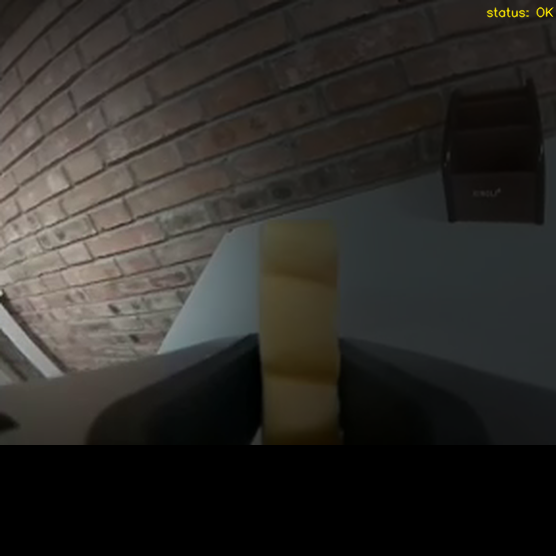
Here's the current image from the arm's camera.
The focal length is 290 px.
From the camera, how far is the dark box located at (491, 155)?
24.4 cm
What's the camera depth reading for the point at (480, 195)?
25.8 cm
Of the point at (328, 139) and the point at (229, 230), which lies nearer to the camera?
the point at (328, 139)
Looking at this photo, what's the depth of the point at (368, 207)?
40.7 cm
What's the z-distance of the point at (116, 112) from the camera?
45.5 cm
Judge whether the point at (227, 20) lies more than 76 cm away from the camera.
nope
